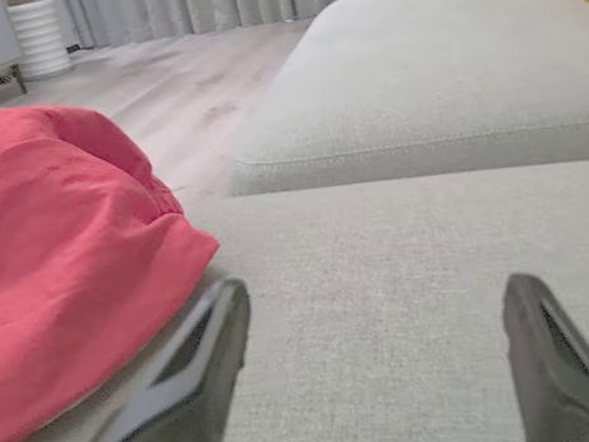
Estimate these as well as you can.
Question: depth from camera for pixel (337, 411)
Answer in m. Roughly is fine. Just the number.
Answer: 0.24

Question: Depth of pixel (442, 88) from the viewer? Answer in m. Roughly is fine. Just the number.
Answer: 0.69

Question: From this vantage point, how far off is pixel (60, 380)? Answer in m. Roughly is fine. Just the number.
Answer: 0.26

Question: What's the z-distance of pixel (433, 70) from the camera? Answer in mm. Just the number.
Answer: 734

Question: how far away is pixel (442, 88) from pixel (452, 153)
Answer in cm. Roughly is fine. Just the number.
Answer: 10

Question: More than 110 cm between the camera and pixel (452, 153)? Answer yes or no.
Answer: no

